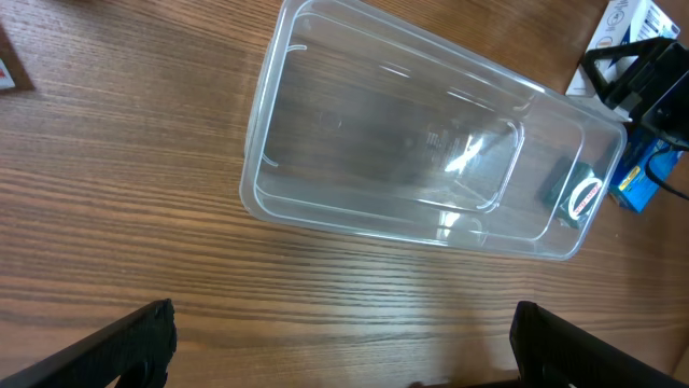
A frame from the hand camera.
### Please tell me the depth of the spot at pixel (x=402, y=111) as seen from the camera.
32.5 centimetres

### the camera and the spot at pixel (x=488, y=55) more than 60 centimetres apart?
no

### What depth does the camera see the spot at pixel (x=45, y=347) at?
27.4 centimetres

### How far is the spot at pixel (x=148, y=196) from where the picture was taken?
26.8 centimetres

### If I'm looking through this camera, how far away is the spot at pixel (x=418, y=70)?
31.8 centimetres

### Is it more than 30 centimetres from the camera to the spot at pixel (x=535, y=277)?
yes

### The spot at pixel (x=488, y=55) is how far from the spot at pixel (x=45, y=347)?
46.2 centimetres

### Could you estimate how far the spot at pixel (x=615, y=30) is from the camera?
36.1 centimetres

